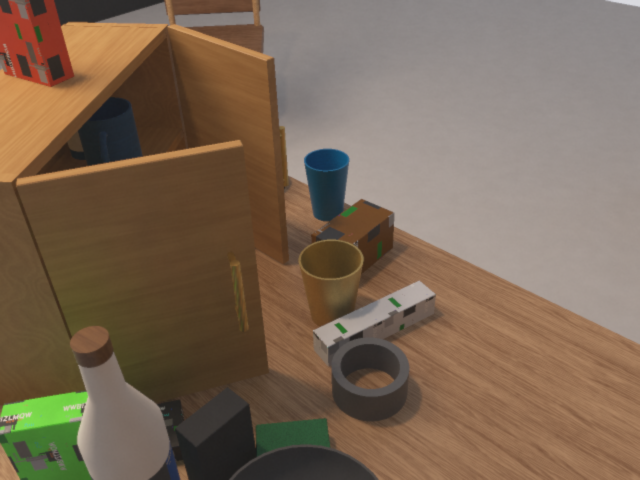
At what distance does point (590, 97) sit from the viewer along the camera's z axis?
3240 mm

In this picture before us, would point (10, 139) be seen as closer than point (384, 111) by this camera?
Yes

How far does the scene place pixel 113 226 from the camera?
0.66 meters

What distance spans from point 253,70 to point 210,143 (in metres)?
0.20

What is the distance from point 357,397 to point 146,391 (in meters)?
0.27

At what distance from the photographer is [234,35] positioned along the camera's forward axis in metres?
2.78

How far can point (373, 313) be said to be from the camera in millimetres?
898

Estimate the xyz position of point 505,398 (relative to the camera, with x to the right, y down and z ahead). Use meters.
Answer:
(0.240, 0.205, 0.822)

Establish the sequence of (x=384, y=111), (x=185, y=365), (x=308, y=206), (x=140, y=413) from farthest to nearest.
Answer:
(x=384, y=111) → (x=308, y=206) → (x=185, y=365) → (x=140, y=413)

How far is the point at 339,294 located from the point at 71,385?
14.30 inches

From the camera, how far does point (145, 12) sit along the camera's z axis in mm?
4592

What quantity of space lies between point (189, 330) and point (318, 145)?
7.261ft

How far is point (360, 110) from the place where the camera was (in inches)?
125.81

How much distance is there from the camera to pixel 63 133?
27.40 inches

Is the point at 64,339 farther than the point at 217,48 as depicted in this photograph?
No

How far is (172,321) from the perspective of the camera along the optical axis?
29.86 inches

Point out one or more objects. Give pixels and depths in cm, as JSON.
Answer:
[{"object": "cup", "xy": [327, 182], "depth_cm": 109.0}]

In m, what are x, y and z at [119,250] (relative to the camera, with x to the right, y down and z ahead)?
(-0.215, 0.011, 0.680)
